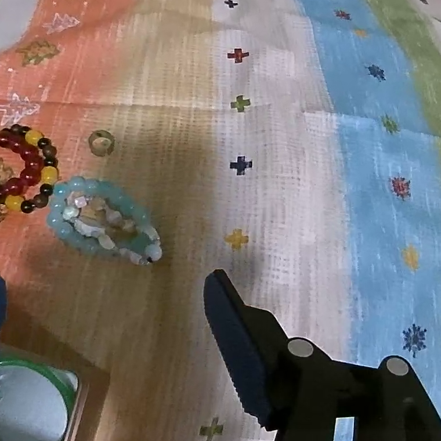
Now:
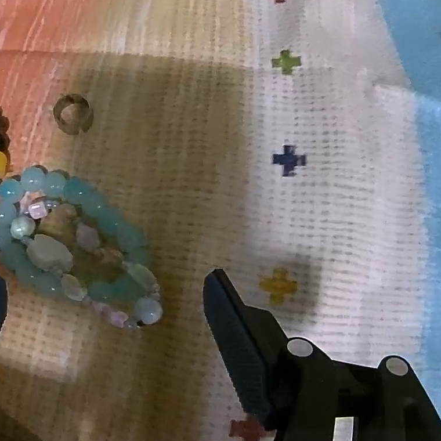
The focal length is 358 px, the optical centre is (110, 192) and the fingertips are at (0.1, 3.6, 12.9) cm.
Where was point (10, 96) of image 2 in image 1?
[57, 132]
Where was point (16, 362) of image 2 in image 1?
[66, 297]
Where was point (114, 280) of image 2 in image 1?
[132, 239]
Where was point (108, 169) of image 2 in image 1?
[125, 175]
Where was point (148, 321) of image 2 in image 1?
[154, 258]
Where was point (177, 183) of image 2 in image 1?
[169, 180]
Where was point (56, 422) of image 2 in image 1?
[95, 338]
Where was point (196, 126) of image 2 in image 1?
[180, 147]
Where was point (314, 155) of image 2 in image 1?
[257, 159]
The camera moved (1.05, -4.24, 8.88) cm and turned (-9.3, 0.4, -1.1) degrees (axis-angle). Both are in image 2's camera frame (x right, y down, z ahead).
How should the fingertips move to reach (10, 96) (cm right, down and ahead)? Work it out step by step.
Match in image 1: (57, 132)
Lens distortion: too large to triangulate
Depth ≈ 18.4 cm
Right of the camera ≈ -5.4 cm
Down from the camera ≈ -5.2 cm
Offset = (right, down, depth) - fingertips = (-5.4, -5.2, 18.4) - (0.1, 3.6, 12.9) = (-5.5, -8.8, 5.5) cm
Between the fingers? no
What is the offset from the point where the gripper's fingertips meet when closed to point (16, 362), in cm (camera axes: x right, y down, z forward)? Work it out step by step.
Match in image 1: (66, 297)
Lens distortion: too large to triangulate
Depth ≈ 13.7 cm
Right of the camera ≈ -4.0 cm
Down from the camera ≈ 7.3 cm
Offset = (right, down, depth) - fingertips = (-4.0, 7.3, 13.7) - (0.1, 3.6, 12.9) = (-4.1, 3.7, 0.8) cm
Between the fingers? no
